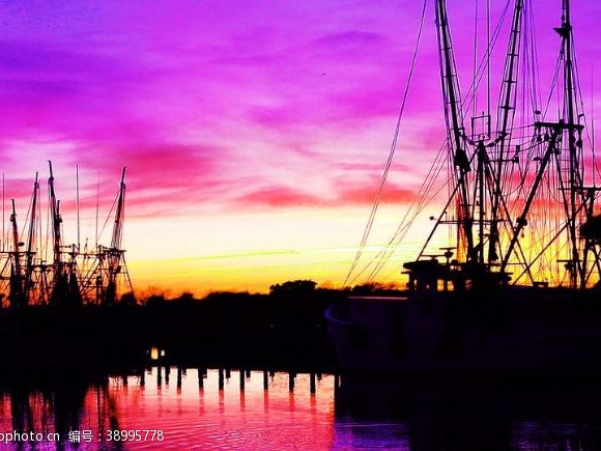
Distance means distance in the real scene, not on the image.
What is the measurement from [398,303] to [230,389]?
11708 mm

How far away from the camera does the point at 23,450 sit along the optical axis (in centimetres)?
3875

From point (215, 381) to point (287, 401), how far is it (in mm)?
15866

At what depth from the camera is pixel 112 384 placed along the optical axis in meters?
68.5

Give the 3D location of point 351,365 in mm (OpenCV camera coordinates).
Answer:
(3237, 8826, 64823)

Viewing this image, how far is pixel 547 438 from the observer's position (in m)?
39.4

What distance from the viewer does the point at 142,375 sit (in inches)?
2945

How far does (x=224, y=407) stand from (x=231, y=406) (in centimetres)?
45

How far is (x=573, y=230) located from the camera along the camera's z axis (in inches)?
2622

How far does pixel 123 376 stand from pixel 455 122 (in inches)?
1147

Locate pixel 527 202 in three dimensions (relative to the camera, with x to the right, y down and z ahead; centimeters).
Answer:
(1485, -149, 6684)

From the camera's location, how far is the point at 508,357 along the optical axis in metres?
55.6

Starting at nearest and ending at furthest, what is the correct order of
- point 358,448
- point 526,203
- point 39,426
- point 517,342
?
point 358,448 → point 39,426 → point 517,342 → point 526,203

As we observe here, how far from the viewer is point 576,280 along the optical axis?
69013 millimetres

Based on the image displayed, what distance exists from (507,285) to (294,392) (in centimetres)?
1483

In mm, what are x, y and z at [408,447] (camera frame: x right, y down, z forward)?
(4005, 8202, 37958)

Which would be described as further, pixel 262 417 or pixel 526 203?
pixel 526 203

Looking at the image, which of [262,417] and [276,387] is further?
[276,387]

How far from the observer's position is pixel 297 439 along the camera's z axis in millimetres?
40979

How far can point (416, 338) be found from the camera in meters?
60.1

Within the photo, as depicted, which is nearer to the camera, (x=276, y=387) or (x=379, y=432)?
(x=379, y=432)

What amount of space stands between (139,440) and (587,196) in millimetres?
43018

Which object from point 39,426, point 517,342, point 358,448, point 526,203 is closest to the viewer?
point 358,448
